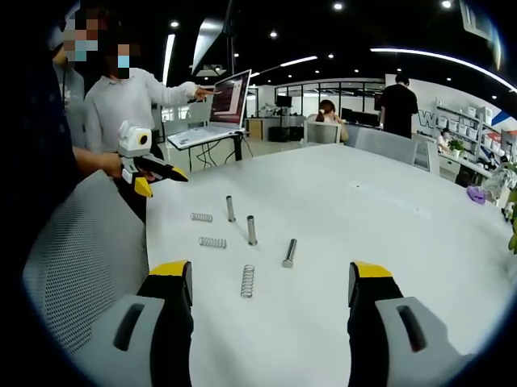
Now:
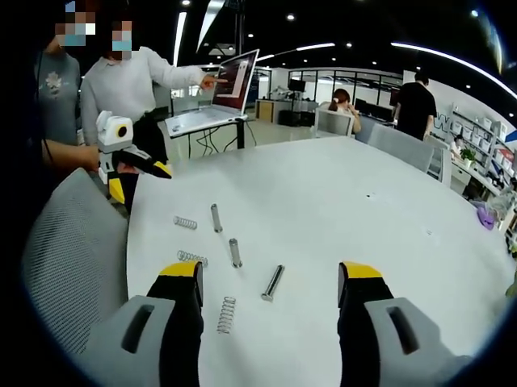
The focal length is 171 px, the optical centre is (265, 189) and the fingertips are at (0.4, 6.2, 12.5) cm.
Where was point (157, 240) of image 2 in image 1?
[177, 233]
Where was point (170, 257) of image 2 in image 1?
[191, 244]
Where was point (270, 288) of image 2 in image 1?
[285, 256]
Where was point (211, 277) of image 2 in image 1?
[229, 254]
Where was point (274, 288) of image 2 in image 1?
[290, 256]
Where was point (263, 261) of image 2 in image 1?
[277, 238]
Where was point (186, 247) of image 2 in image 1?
[206, 234]
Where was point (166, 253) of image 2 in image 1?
[187, 241]
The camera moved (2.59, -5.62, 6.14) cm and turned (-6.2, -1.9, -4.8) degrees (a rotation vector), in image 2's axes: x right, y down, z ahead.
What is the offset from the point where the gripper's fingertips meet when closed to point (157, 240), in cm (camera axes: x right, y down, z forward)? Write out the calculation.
Same point in image 1: (177, 233)
Lens distortion: too large to triangulate
Depth by eye ≈ 27.1 cm
Right of the camera ≈ -20.7 cm
Down from the camera ≈ 9.8 cm
From the fingertips = (right, down, depth) - fingertips = (-20.7, 9.8, 27.1) - (0.4, 6.2, 12.5) = (-21.1, 3.6, 14.6) cm
Would the fingertips close on that exact spot? no
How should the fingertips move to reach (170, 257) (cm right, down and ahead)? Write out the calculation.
Same point in image 1: (191, 244)
Lens distortion: too large to triangulate
Depth by eye ≈ 24.5 cm
Right of the camera ≈ -16.5 cm
Down from the camera ≈ 11.7 cm
From the fingertips = (right, down, depth) - fingertips = (-16.5, 11.7, 24.5) - (0.4, 6.2, 12.5) = (-16.9, 5.5, 12.0) cm
Would the fingertips close on that exact spot? no
